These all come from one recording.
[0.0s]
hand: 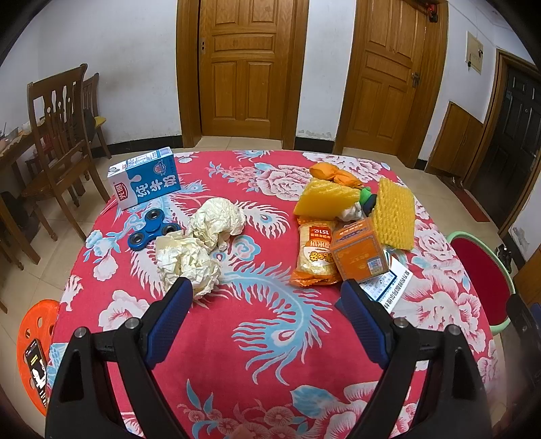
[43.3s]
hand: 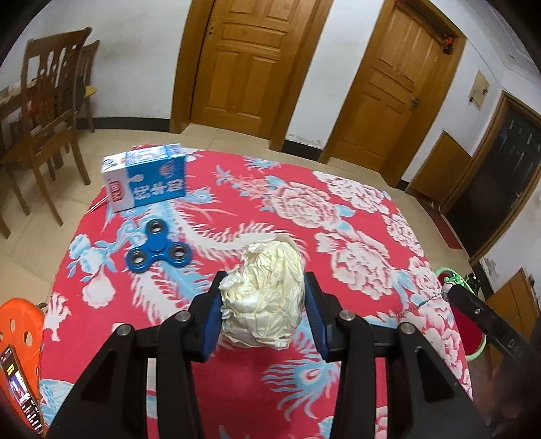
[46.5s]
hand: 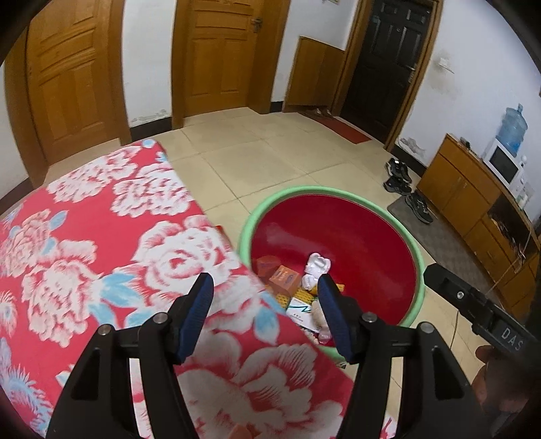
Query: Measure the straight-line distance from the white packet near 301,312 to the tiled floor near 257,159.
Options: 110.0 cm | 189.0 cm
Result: 110.0 cm
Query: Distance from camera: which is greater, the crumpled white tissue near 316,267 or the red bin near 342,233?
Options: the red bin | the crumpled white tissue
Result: the crumpled white tissue
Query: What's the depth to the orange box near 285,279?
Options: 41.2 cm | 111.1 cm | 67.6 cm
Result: 41.2 cm
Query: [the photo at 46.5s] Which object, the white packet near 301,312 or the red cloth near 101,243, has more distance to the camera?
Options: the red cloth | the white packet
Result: the white packet
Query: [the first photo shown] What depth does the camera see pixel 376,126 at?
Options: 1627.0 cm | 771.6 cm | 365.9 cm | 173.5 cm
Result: 173.5 cm
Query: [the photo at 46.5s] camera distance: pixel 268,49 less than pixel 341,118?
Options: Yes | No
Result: Yes
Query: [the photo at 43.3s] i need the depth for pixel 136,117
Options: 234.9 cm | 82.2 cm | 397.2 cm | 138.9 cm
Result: 138.9 cm
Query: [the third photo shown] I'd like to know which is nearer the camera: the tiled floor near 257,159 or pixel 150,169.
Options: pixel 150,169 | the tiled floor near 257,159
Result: pixel 150,169
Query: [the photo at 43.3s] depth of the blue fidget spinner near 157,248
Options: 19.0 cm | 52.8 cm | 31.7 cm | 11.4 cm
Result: 19.0 cm
